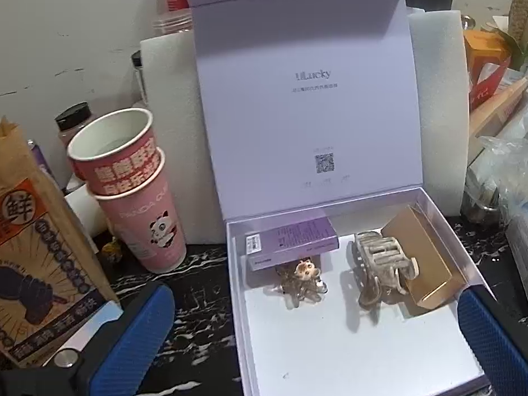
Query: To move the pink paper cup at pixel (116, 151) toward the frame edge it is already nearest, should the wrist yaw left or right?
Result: right
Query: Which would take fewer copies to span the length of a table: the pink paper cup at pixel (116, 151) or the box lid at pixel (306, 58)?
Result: the box lid
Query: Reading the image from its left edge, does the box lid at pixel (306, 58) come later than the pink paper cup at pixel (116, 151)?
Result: yes
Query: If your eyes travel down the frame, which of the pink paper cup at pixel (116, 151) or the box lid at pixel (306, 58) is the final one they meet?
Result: the pink paper cup
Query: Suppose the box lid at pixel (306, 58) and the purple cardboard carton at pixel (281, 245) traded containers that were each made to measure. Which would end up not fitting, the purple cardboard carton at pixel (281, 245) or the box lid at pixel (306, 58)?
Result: the box lid
